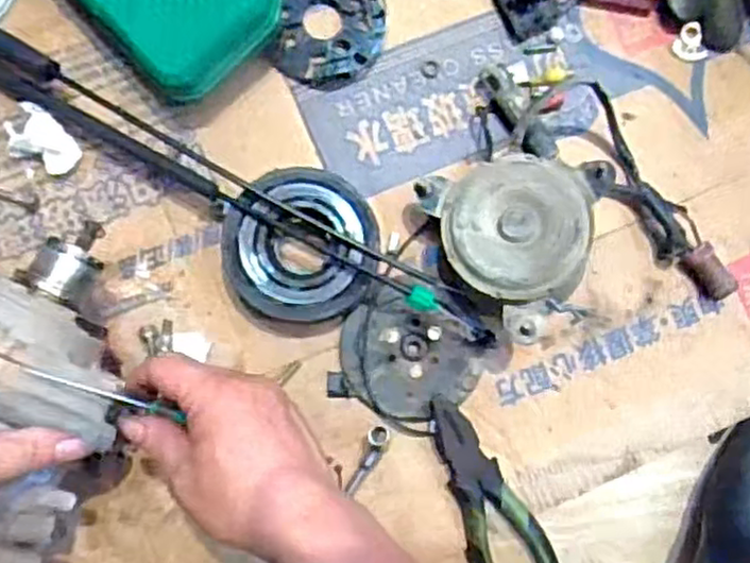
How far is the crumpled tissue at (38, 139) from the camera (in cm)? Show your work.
Opposite edges: (4, 122), (80, 160)
Real size ≈ 5.8 cm
Size in the image = √((80 − 4)² + (160 − 122)²) = 85 px
Focal length ≈ 740 px
Distance = focal length × real size / size in the image = 740 × 5.8 / 85 = 50.5 cm
